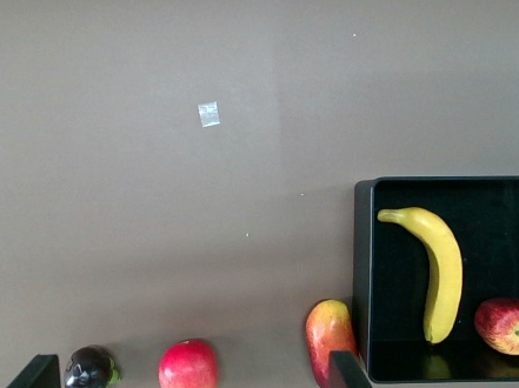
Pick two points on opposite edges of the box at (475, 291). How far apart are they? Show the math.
Physical size ~ 25.5 cm
Edges: (475, 178), (475, 380)
Size in pixels = 380 - 178 = 202 px
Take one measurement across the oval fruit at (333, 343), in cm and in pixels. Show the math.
Physical size ~ 5.9 cm
Edges: (308, 349), (354, 339)
Size in pixels = sqrt((354 - 308)**2 + (349 - 339)**2) = 47 px
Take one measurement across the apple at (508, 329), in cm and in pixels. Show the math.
Physical size ~ 7.0 cm
Edges: (508, 298), (508, 354)
Size in pixels = 354 - 298 = 56 px
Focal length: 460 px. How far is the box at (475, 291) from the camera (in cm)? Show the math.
Distance = focal length * physical size / size in pixels = 460 * 25.5 / 202 = 58.1 cm
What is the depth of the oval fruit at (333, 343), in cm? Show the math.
Distance = focal length * physical size / size in pixels = 460 * 5.9 / 47 = 57.7 cm
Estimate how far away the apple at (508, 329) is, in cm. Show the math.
Distance = focal length * physical size / size in pixels = 460 * 7.0 / 56 = 57.5 cm
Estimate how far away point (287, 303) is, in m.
0.619
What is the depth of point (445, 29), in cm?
59.0
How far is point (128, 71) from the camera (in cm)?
59.3
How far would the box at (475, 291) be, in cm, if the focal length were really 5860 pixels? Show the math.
Distance = focal length * physical size / size in pixels = 5860 * 25.5 / 202 = 739.8 cm
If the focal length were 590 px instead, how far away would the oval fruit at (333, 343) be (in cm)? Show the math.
Distance = focal length * physical size / size in pixels = 590 * 5.9 / 47 = 74.1 cm
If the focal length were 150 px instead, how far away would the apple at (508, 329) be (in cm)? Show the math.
Distance = focal length * physical size / size in pixels = 150 * 7.0 / 56 = 18.8 cm
